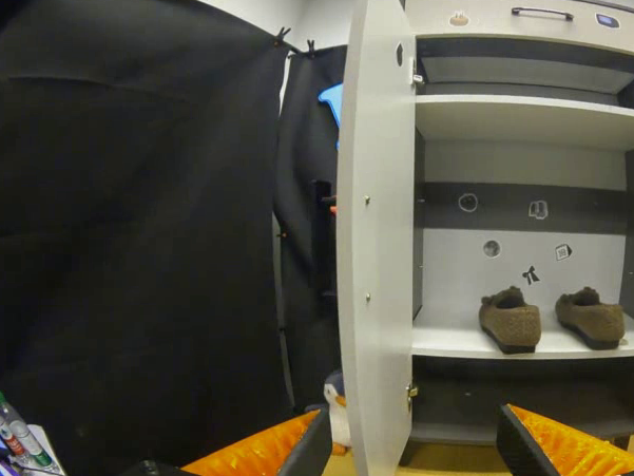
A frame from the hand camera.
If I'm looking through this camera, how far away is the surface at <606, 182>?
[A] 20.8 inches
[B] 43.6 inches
[A] 20.8 inches
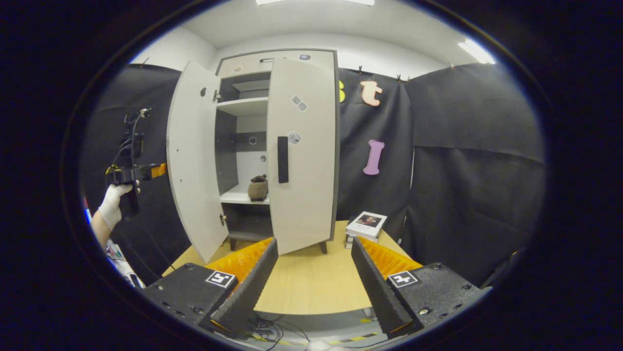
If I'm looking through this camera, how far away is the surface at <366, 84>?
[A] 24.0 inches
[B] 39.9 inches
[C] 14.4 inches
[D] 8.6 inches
[B] 39.9 inches
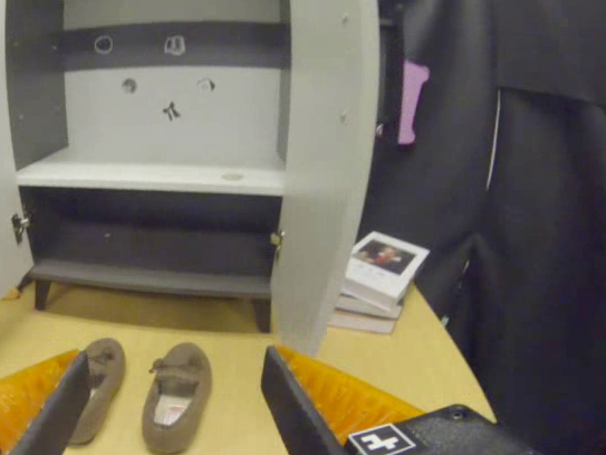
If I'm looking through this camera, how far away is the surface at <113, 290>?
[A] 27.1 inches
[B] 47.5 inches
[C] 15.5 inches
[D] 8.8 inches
[A] 27.1 inches
